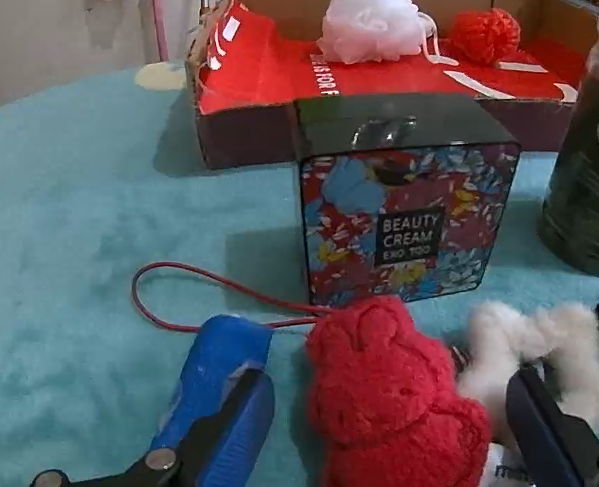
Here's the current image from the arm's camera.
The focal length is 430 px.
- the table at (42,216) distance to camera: 9 inches.
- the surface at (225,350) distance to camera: 5 inches.
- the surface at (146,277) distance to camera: 7 inches.
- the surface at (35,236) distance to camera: 8 inches.
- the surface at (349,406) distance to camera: 4 inches.
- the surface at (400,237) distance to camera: 5 inches.
